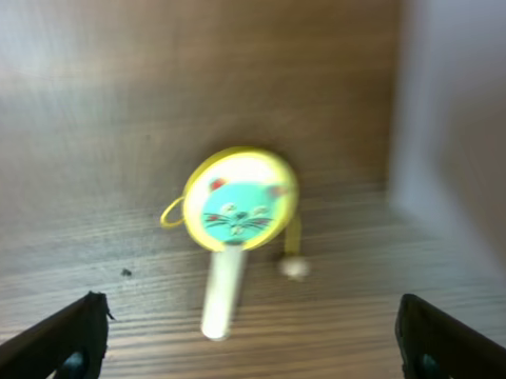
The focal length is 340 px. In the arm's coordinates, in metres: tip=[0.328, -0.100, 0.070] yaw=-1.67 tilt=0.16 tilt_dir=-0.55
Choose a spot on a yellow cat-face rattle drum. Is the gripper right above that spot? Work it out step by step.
Yellow cat-face rattle drum: pixel (240, 191)
Spot straight below the gripper: (243, 222)
Gap right in the picture ≈ 0.000 m
Gap up in the picture ≈ 0.015 m
Picture right, in the arm's axes = (cos(yaw), sin(yaw)) = (cos(-1.67), sin(-1.67)) = (-0.099, -0.995)
Picture up, in the arm's axes = (-sin(yaw), cos(yaw)) = (0.995, -0.099)
Move = gap right × picture right + gap up × picture up = 0.000 × (-0.099, -0.995) + 0.015 × (0.995, -0.099) = (0.015, -0.001) m
New position = tip + move = (0.328, -0.100) + (0.015, -0.001) = (0.343, -0.101) m
Distance to move = √(0.015² + (-0.001)²) = 0.015 m
Lined up (within 0.02 m)? 0.015 < 0.02, so yes
